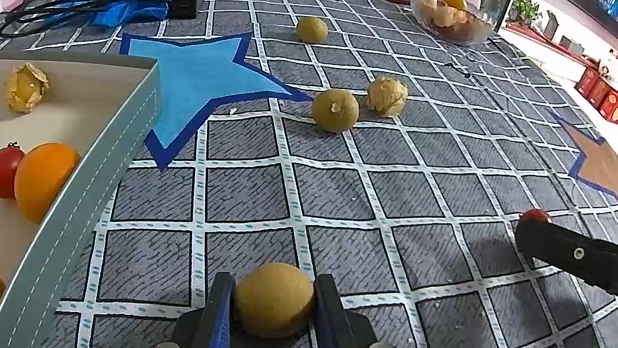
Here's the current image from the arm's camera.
Q1. Would a 1 centimeter slot accommodate the yellow-green fruit @ (273, 301) widthwise? Reply YES or NO.
A1. NO

Q2. In this picture, how far from the camera is the yellow-green fruit @ (273, 301) (cm)? Leave out the unit.
A2. 10.5

